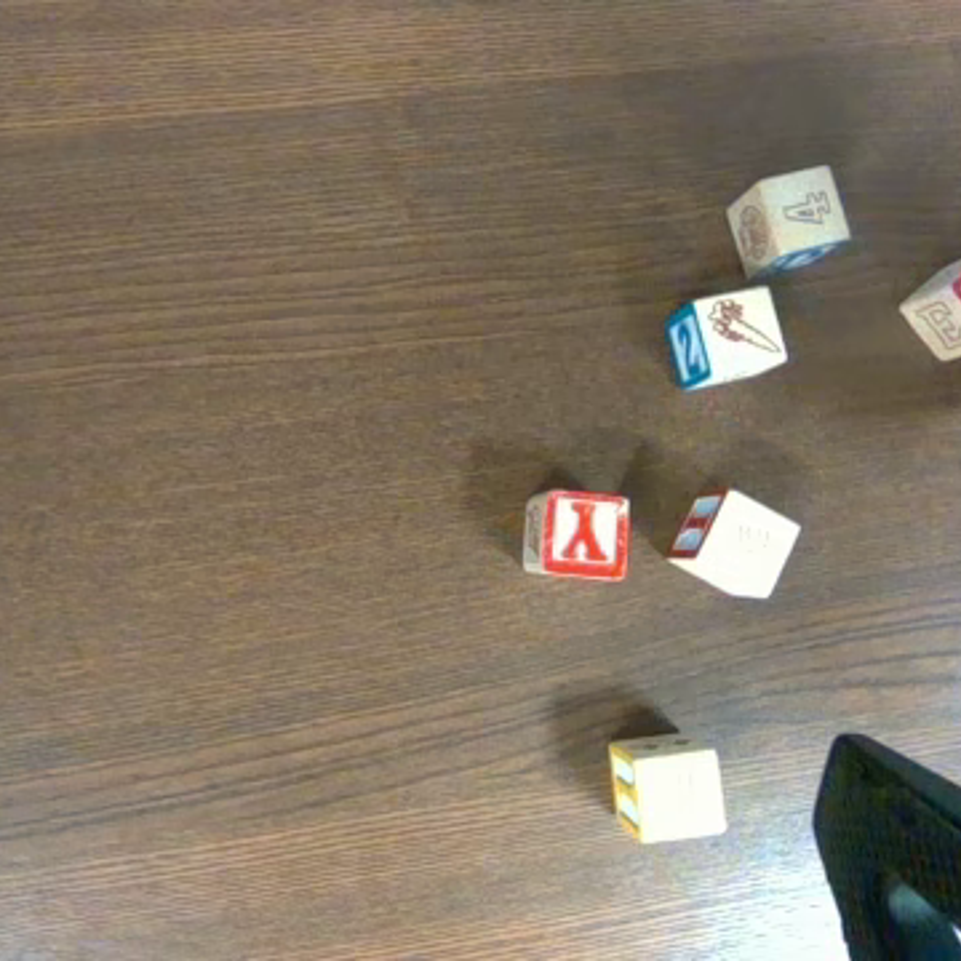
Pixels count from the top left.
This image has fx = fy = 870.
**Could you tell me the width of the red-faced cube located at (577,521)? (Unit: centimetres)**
roughly 3.6 cm

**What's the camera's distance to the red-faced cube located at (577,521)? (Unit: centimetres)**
Roughly 31.2 cm from the viewpoint.

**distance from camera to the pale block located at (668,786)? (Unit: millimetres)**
Close to 305 mm.

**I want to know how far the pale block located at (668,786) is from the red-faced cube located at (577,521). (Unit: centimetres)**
Approximately 9.8 cm.

